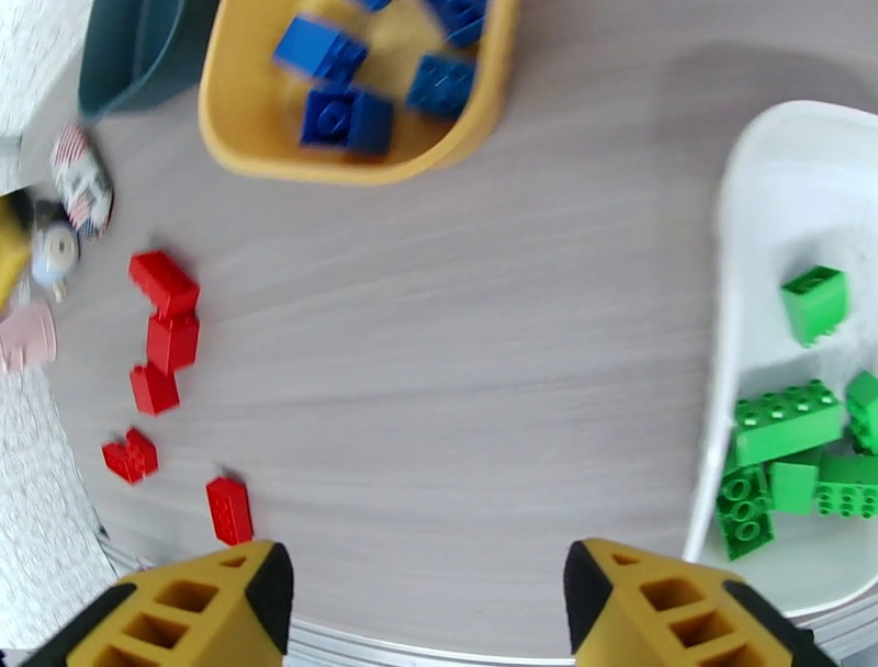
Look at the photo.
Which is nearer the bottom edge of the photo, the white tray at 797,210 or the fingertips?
The fingertips are nearer the bottom of the photo than the white tray at 797,210.
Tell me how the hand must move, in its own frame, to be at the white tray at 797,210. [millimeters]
Go 179 mm right, 65 mm up and 121 mm forward.
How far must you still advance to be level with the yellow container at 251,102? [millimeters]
Roughly 210 mm ahead of the tips.
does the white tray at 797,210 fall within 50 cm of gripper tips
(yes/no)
yes
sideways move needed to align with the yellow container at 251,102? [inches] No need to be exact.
It comes to 4 in left.
